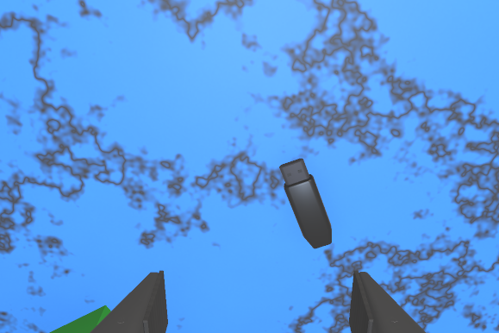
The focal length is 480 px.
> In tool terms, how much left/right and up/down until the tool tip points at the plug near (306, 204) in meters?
0.016 to the right, 0.008 up
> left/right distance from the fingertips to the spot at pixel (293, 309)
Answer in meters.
0.012 to the right
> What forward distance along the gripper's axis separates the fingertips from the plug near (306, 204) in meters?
0.037
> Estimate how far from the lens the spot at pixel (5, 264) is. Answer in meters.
0.171
